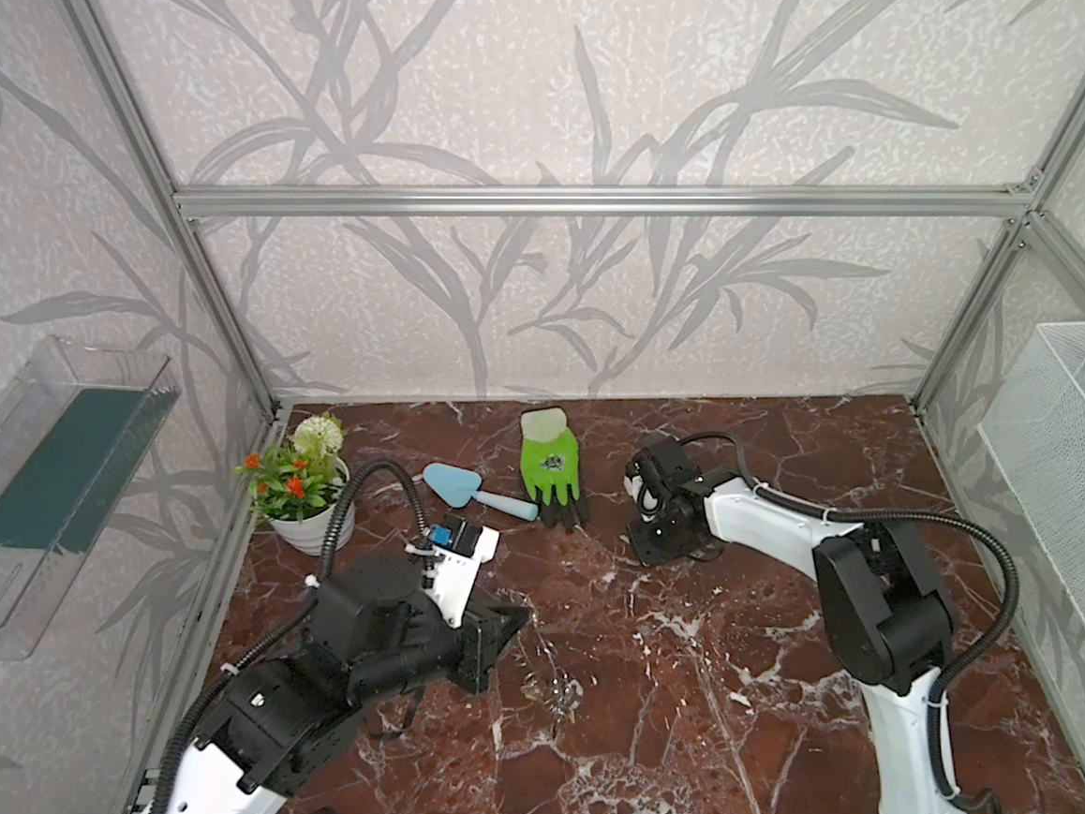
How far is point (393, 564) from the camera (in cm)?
53.4
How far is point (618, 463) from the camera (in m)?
1.144
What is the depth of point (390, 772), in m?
0.836
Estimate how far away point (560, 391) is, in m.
1.257
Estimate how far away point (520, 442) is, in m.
1.160
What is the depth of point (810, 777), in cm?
83.4
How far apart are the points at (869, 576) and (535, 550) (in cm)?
56.2
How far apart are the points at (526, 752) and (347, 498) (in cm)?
49.1
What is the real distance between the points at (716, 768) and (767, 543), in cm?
33.3
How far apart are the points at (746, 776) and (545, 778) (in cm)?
24.2
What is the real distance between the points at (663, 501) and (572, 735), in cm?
32.2
